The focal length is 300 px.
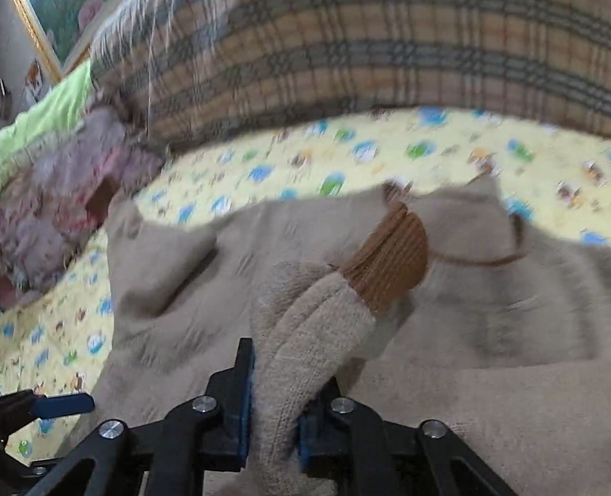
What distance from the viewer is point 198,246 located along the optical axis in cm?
25.9

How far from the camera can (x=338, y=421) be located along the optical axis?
0.237 ft

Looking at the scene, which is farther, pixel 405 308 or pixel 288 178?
pixel 288 178

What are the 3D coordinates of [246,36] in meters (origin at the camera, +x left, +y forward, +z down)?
(0.064, 0.304, -0.266)

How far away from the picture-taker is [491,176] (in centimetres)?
21.5

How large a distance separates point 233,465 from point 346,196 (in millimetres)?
210

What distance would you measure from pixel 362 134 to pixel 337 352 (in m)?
0.268

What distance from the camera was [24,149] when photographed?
0.369 m

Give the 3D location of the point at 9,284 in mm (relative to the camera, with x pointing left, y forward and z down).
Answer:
(594, 387, 62)

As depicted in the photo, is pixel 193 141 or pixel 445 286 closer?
pixel 445 286

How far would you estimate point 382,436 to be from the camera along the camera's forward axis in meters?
0.065

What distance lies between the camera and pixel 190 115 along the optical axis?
17.42 inches

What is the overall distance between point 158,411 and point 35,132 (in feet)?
2.057

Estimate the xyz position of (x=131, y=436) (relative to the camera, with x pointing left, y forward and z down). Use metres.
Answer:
(0.047, 0.061, 0.052)

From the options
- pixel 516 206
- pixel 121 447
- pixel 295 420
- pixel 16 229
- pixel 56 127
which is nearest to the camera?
pixel 121 447

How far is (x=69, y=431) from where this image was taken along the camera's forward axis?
0.174m

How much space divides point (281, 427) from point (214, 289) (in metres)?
0.178

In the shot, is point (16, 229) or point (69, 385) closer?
point (69, 385)

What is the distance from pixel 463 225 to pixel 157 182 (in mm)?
485

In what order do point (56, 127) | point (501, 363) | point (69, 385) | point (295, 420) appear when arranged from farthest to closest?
point (56, 127), point (69, 385), point (501, 363), point (295, 420)

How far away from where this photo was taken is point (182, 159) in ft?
1.654

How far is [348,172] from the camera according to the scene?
0.281 meters
